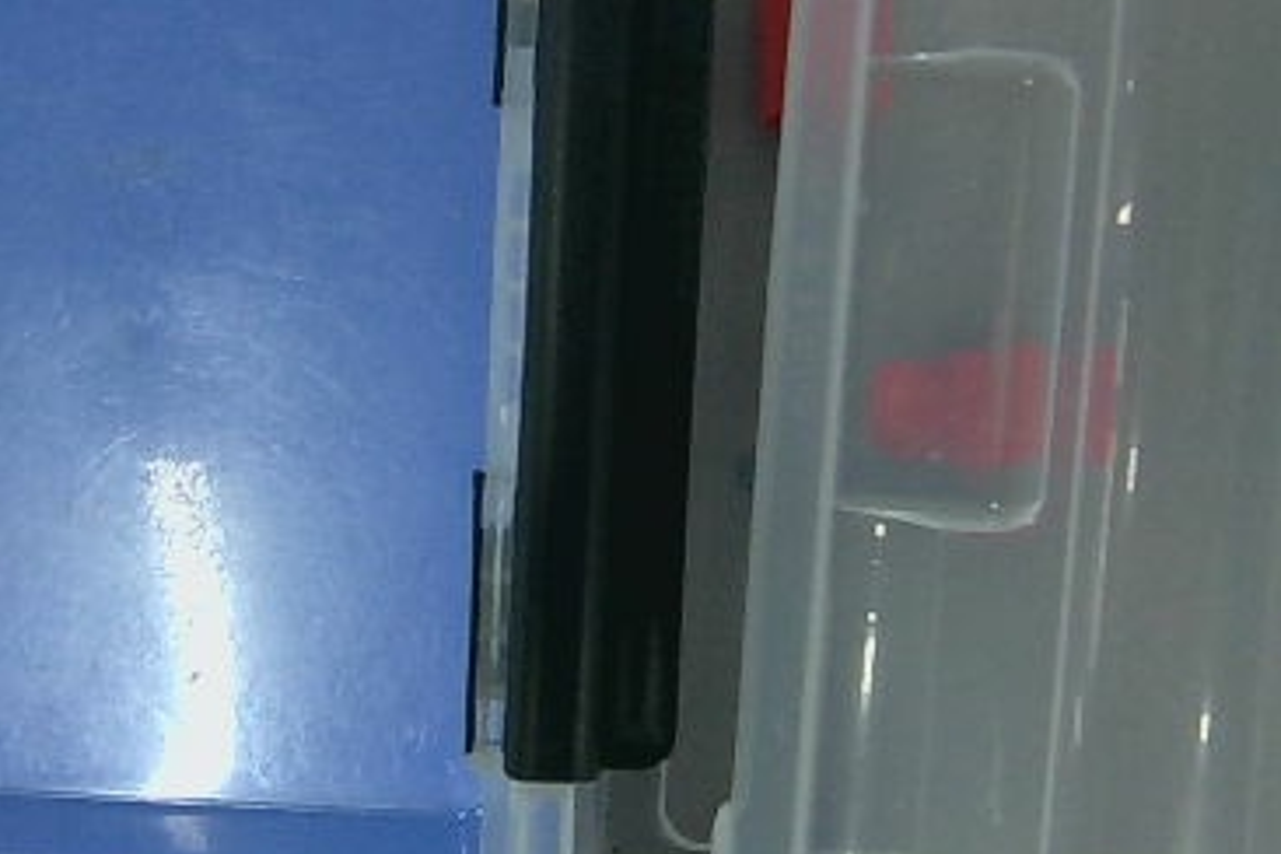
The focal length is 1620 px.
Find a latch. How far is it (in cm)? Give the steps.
Location: (600, 271)
Endpoints: (525, 277), (697, 286)
Size in pixels = √((697 − 525)² + (286 − 277)²) = 172 px
True size ≈ 3.2 cm
Distance = focal length × true size / size in pixels = 1620 × 3.2 / 172 = 30.1 cm
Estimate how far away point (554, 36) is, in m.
0.288
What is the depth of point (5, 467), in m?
0.467
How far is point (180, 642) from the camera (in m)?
0.470
